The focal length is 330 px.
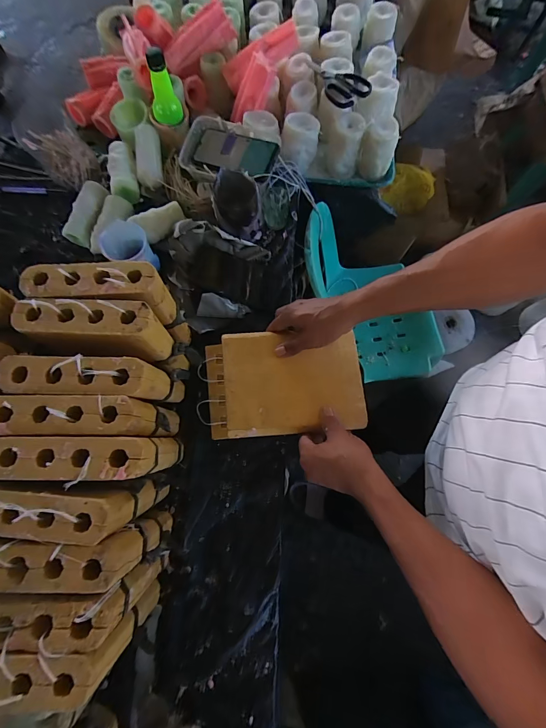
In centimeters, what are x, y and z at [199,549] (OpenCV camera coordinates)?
(-11.8, 29.9, 53.5)

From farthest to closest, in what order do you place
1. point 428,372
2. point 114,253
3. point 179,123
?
1. point 428,372
2. point 179,123
3. point 114,253

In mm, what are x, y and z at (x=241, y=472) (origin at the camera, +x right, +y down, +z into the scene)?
(-52, 176, 542)

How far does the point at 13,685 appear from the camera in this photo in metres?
0.307

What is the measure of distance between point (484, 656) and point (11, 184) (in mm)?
979

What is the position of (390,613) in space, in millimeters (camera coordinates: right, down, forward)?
(368, 780, 1043)

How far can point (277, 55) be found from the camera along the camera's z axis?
0.648 m

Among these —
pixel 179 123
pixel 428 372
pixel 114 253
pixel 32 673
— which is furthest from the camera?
pixel 428 372

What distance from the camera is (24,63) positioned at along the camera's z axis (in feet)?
5.289

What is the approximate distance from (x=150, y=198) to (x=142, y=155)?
7.1 cm

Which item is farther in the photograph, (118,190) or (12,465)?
(118,190)

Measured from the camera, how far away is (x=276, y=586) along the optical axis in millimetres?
502

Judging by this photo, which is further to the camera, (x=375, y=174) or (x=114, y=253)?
(x=375, y=174)

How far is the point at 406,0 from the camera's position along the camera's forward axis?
2.636 ft

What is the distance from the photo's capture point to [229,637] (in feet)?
1.566

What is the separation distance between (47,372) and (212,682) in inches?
19.31

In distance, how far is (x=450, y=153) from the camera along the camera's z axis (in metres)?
1.256

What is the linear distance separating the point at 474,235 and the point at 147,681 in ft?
2.346

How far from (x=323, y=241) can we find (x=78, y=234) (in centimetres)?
52.6

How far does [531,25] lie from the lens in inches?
65.79

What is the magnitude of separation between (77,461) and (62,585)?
0.117 metres

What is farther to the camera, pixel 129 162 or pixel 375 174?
pixel 375 174

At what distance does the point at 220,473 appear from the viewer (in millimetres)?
544
